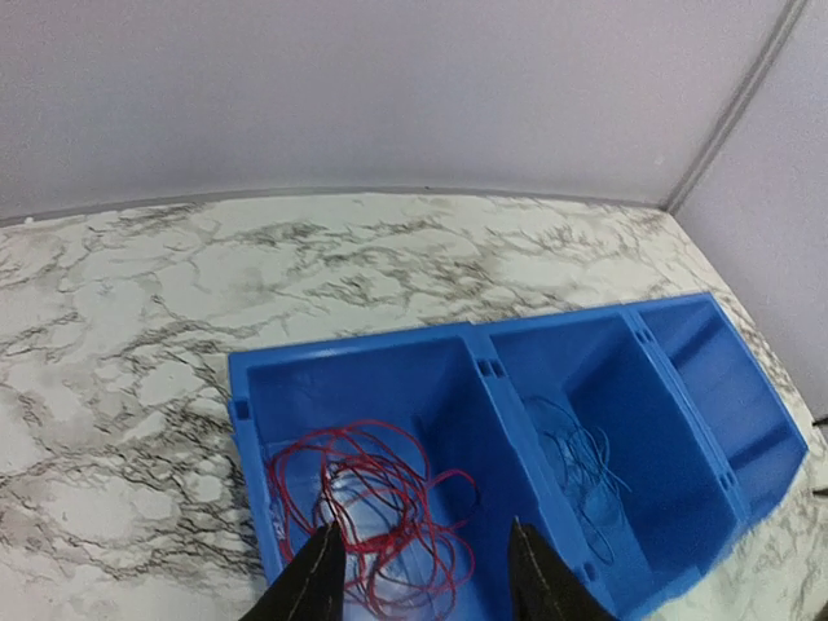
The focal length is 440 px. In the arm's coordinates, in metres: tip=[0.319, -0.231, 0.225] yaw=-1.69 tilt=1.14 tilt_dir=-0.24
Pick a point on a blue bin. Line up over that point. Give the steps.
Blue bin: pixel (663, 384)
Going straight down, the gripper lands at: (345, 594)
Gap right in the picture ≈ 0.219 m
Gap up in the picture ≈ 0.133 m
Picture right, in the arm's axes = (cos(yaw), sin(yaw)) = (cos(-1.69), sin(-1.69)) = (-0.119, -0.993)
Picture up, in the arm's axes = (-sin(yaw), cos(yaw)) = (0.993, -0.119)
Move = gap right × picture right + gap up × picture up = 0.219 × (-0.119, -0.993) + 0.133 × (0.993, -0.119) = (0.106, -0.233) m
Goal = tip + move = (0.319, -0.231) + (0.106, -0.233) = (0.425, -0.464) m
Distance to move = √(0.106² + (-0.233)²) = 0.256 m
Lined up to begin with (within 0.02 m)? 0.256 ≥ 0.02, so no
